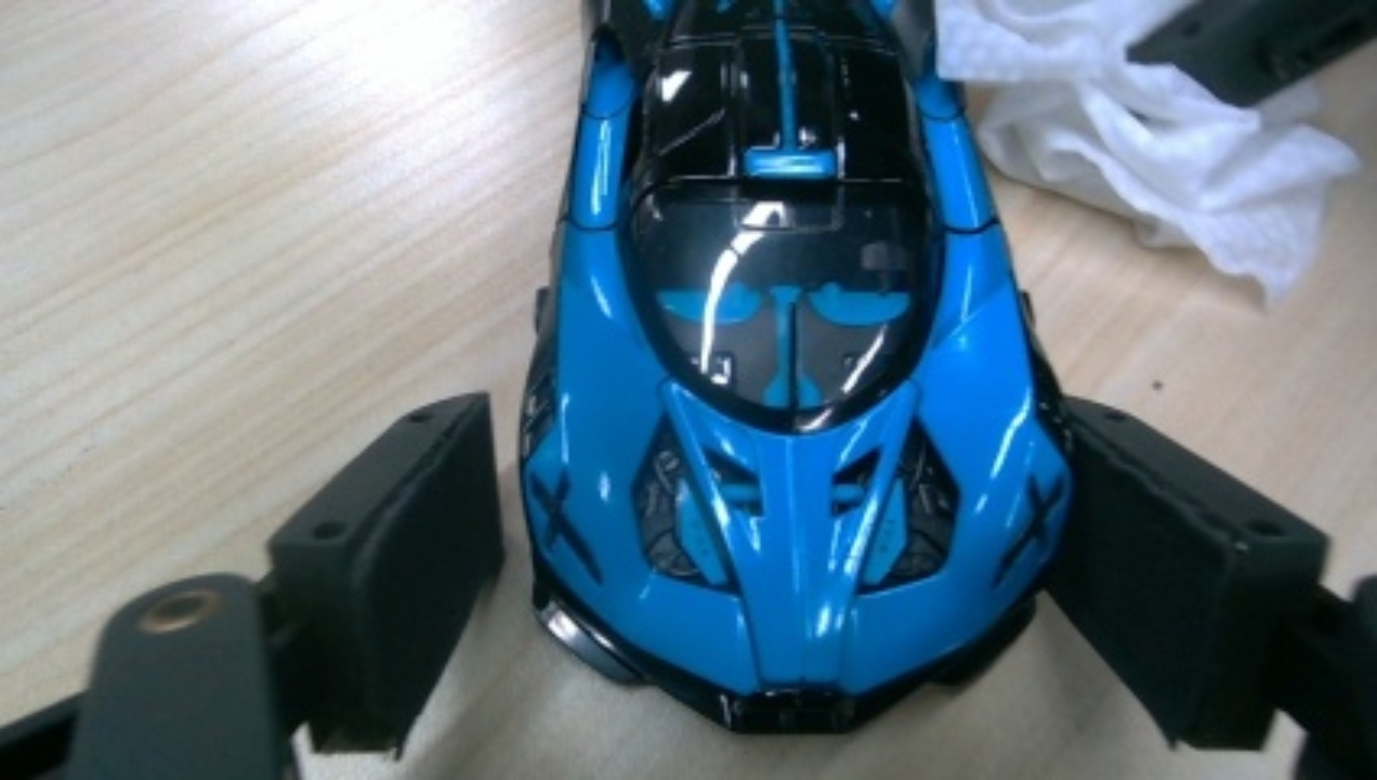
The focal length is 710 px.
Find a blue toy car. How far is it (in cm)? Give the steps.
Position in the image: (797, 476)
Edge pixels: (534, 365), (1044, 365)
Size in pixels = 1044 - 534 = 510 px
Actual size ≈ 5.9 cm
Depth = focal length · actual size / size in pixels = 710 · 5.9 / 510 = 8.2 cm
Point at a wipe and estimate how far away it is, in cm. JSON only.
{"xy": [1102, 128], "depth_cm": 12.2}
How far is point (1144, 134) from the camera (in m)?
0.12
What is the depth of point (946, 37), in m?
0.10
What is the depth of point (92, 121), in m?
0.14
